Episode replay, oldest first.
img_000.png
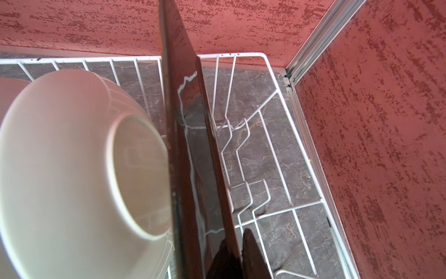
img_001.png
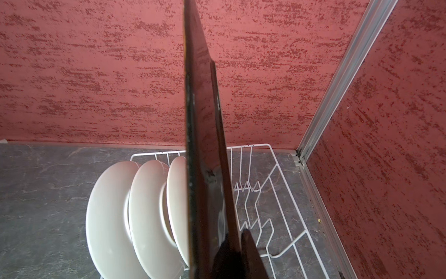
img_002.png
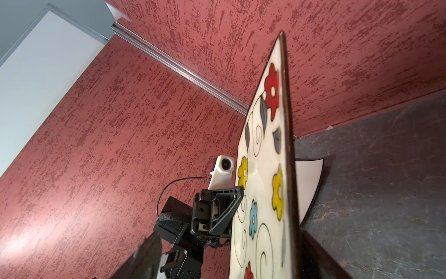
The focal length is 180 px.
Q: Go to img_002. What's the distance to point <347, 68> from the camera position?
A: roughly 407 mm
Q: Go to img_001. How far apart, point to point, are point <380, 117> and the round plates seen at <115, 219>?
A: roughly 513 mm
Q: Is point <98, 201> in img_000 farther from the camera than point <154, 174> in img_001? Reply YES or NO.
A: NO
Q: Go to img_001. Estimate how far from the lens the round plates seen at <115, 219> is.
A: roughly 250 mm
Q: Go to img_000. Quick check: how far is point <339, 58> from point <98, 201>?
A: roughly 446 mm
